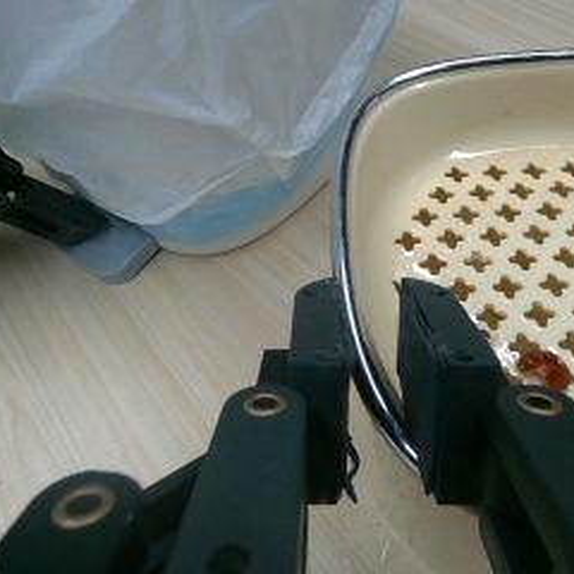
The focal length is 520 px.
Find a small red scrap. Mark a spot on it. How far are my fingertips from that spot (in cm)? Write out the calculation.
Where the fingertips would meet: pixel (365, 316), depth ≈ 11.2 cm
Small red scrap: pixel (544, 367), depth ≈ 12.1 cm
Forward = object depth − fingertip depth = 12.1 − 11.2 = 0.9 cm
Right of the fingertips ≈ 4.2 cm
Down from the fingertips ≈ 1.2 cm
Total distance = √(forward² + right² + down²) = √(0.9² + 4.2² + 1.2²) = 4.5 cm
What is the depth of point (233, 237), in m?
0.28
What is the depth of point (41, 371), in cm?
25.3
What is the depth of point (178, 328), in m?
0.27
